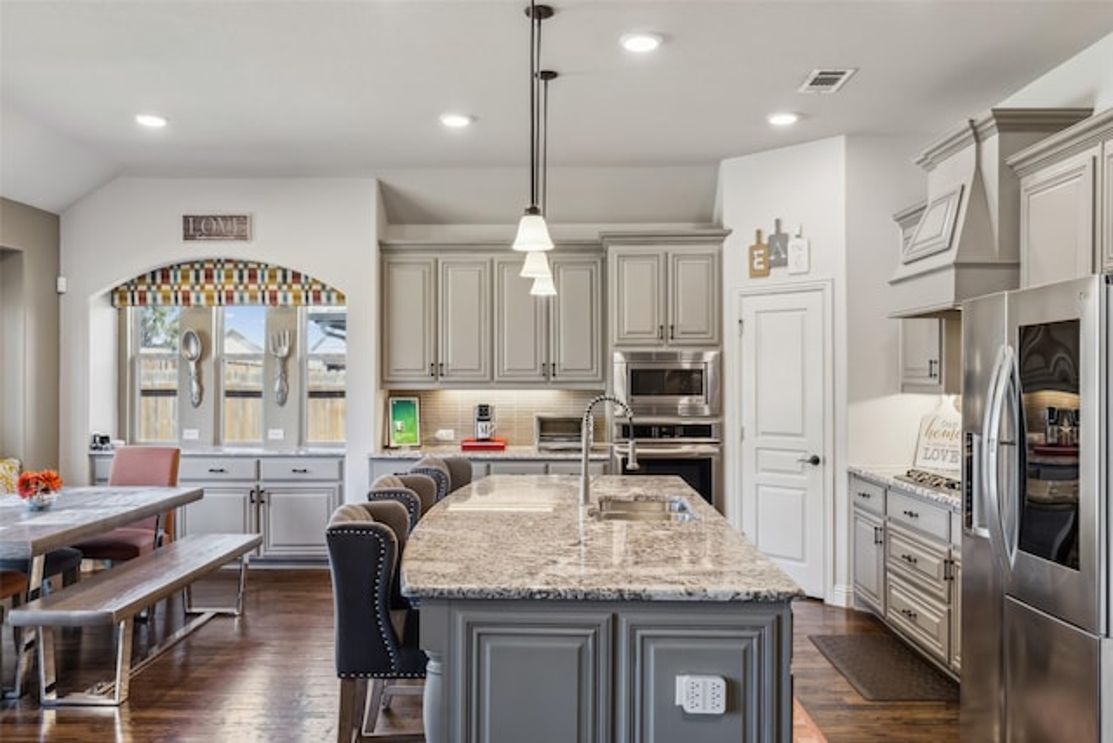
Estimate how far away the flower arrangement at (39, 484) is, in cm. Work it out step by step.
Edge pixels: (16, 488), (62, 480)
Physical size: about 23.8 cm
Apparent size = sqrt((62 - 16)^2 + (488 - 480)^2) = 47 px
Focal length: about 790 px
Distance from the camera = focal length * physical size / apparent size = 790 * 23.8 / 47 = 400.0 cm
